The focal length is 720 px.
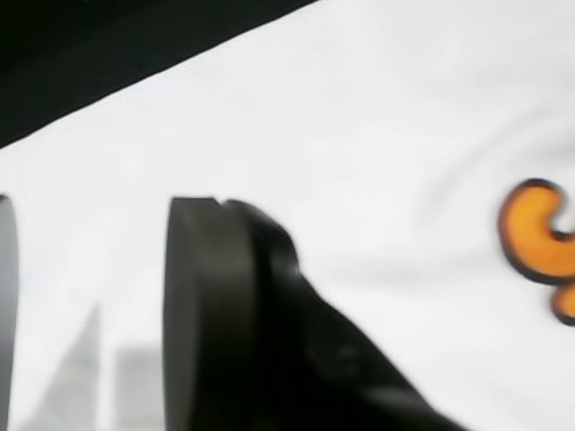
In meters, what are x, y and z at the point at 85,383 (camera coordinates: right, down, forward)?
(-0.078, 0.066, 0.271)

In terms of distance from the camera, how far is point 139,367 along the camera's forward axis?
0.270 meters

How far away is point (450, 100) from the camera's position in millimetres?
301

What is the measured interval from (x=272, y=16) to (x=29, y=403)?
0.645 feet

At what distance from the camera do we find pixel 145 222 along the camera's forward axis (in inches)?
11.79

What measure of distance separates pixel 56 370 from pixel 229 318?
0.210 m

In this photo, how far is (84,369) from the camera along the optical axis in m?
0.274

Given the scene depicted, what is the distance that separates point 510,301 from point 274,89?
126 millimetres

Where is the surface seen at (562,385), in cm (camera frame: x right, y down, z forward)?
(8.2, 5.3, 24.4)

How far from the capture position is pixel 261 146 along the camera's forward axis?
30.7 centimetres

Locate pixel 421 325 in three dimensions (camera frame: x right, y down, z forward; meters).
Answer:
(0.043, 0.038, 0.262)

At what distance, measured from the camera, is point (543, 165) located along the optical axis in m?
0.282

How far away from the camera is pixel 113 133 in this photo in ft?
1.061

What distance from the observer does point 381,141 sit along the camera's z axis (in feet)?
0.980

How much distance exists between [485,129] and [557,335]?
81mm

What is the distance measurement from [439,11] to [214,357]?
26.0 cm

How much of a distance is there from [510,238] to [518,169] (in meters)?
0.027

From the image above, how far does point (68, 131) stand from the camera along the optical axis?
329 millimetres
